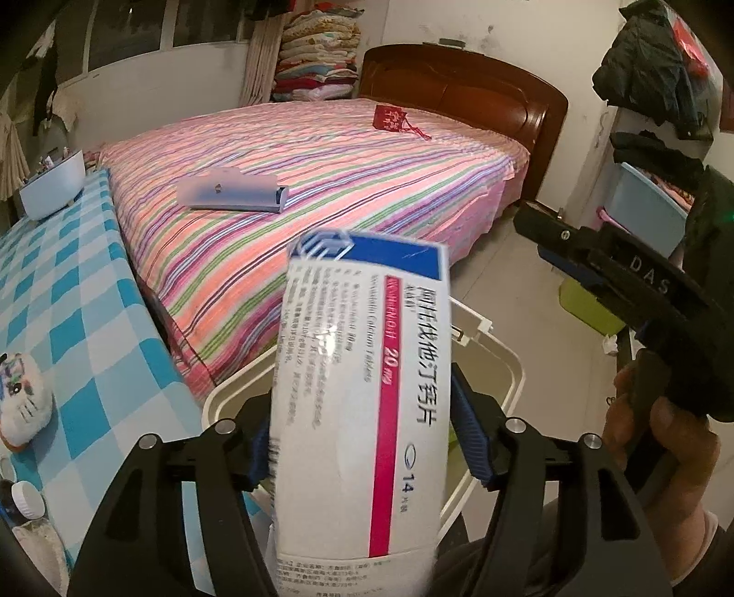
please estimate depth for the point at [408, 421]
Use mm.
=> 84 millimeters
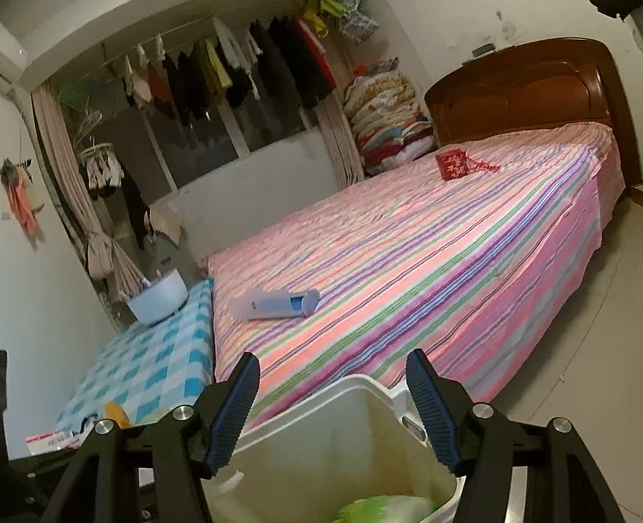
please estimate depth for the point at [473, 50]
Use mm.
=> 1498 millimeters
